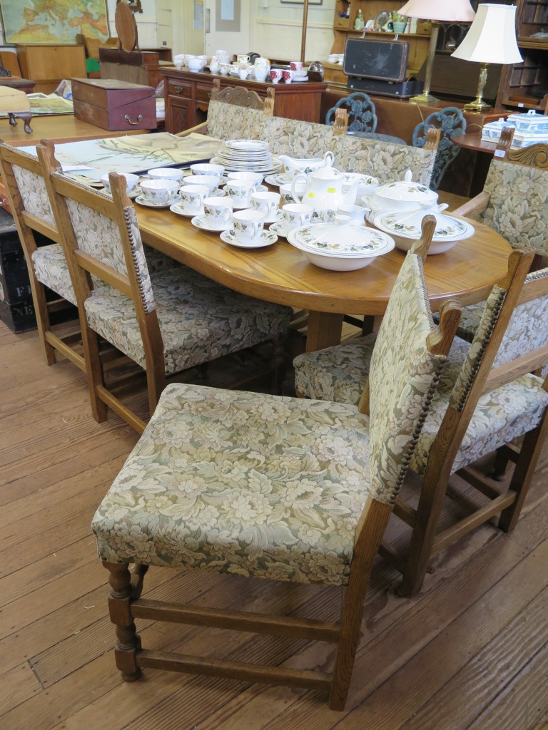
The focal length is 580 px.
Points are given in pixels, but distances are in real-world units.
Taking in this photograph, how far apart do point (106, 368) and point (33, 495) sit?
0.70m

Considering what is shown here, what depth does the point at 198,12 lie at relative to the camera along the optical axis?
7496mm

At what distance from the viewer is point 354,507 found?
3.43 feet

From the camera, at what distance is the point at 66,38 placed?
7.04m

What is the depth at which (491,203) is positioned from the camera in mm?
2193

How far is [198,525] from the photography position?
100 centimetres

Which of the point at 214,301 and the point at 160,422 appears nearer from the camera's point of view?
the point at 160,422

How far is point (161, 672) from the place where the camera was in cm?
127

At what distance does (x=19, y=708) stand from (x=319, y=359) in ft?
3.44

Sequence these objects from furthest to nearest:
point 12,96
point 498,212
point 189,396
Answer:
point 12,96, point 498,212, point 189,396

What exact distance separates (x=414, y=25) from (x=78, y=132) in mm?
3821

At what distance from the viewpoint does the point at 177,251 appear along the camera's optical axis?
1.53 meters

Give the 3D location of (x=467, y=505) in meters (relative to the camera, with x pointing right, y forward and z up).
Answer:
(0.59, 1.76, -0.43)

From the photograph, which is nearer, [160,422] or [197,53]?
[160,422]

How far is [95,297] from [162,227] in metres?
0.35

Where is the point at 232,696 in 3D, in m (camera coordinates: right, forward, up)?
(-0.09, 1.23, -0.71)

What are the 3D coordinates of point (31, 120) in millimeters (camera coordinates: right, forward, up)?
(-1290, 3057, 1297)

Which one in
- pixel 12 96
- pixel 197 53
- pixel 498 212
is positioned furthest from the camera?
pixel 197 53

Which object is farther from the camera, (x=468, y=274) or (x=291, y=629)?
(x=468, y=274)

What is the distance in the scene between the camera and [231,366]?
236cm

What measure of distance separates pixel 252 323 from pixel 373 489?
3.11ft

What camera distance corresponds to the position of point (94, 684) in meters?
1.24

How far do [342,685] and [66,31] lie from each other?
798cm
